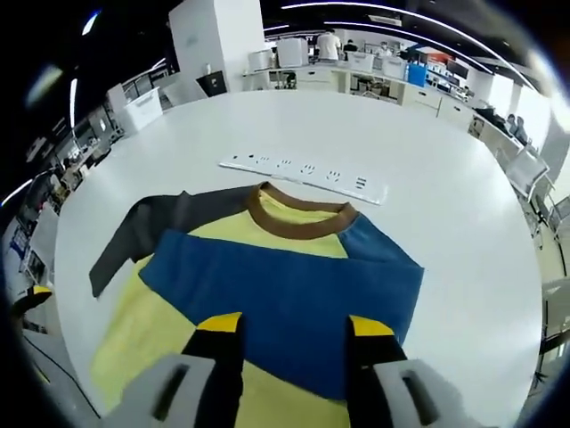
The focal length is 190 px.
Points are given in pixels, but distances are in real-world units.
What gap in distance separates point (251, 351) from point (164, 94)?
1918mm

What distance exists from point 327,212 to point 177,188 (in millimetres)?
273

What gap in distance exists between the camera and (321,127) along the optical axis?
384mm

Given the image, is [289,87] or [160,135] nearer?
[160,135]

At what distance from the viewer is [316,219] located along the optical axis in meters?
0.22

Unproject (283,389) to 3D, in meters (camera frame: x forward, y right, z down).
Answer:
(0.118, -0.008, 0.138)

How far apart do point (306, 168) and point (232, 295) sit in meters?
0.22

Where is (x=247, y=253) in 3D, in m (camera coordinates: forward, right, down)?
(0.201, -0.050, 0.027)

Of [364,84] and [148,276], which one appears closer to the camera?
[148,276]

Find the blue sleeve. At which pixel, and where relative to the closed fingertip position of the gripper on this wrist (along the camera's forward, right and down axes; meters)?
(295, 302), offset (0.037, -0.009, 0.012)

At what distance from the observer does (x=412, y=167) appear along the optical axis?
28.4cm

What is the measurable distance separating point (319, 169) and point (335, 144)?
0.09 m

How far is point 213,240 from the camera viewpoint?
21.6 cm

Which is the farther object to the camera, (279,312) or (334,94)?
(334,94)

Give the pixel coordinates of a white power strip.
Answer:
(302, 174)

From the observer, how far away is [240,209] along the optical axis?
0.799 ft

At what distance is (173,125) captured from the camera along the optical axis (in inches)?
23.36

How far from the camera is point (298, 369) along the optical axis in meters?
0.13

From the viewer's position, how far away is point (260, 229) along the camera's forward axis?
22.0cm
